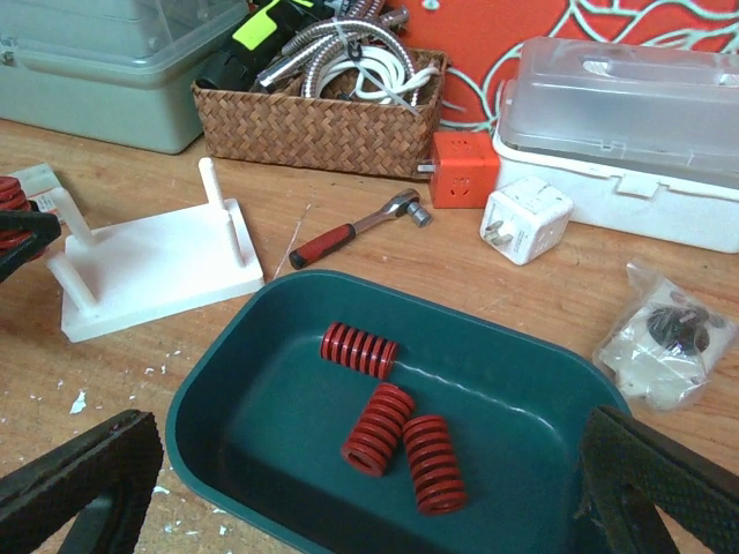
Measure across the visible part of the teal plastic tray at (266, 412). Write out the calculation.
Physical span ≈ 24.5 cm
Edge pixels: (194, 369), (581, 498)
Span in pixels = √((581 − 194)² + (498 − 369)²) = 408 px
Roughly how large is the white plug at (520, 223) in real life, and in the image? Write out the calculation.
Physical span ≈ 7.5 cm
Edge pixels: (501, 253), (547, 183)
Span in pixels = √((547 − 501)² + (253 − 183)²) = 84 px
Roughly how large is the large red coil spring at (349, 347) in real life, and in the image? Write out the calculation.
Physical span ≈ 5.2 cm
Edge pixels: (323, 338), (392, 362)
Span in pixels = √((392 − 323)² + (362 − 338)²) = 73 px
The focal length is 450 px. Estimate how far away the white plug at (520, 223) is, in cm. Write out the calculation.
Depth = focal length × physical span / span in pixels = 450 × 7.5 / 84 = 40.2 cm
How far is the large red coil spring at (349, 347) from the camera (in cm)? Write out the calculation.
Depth = focal length × physical span / span in pixels = 450 × 5.2 / 73 = 32.1 cm
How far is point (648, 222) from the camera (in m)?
0.434
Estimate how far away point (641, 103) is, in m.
0.373
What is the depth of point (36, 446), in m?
0.296
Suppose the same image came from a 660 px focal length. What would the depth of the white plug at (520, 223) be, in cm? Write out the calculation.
Depth = focal length × physical span / span in pixels = 660 × 7.5 / 84 = 58.9 cm
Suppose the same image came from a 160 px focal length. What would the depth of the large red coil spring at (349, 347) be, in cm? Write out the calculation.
Depth = focal length × physical span / span in pixels = 160 × 5.2 / 73 = 11.4 cm
